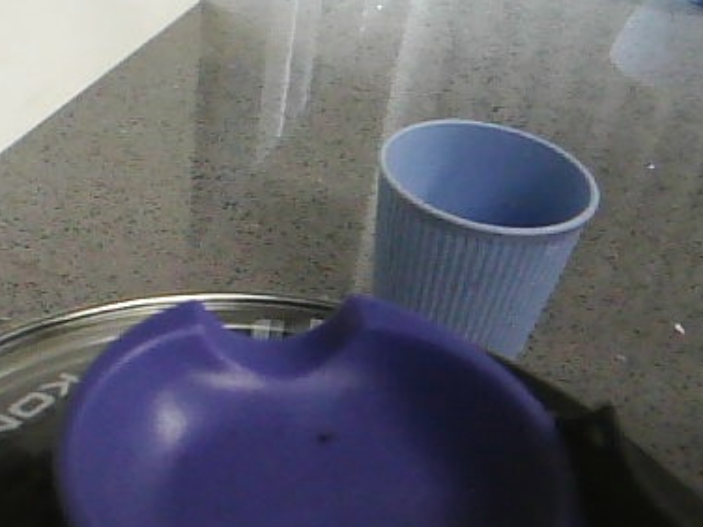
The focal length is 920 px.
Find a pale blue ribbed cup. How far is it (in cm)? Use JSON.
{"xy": [487, 206], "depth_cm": 40.1}
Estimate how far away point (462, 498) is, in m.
0.117
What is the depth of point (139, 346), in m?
0.129
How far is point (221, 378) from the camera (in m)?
0.133
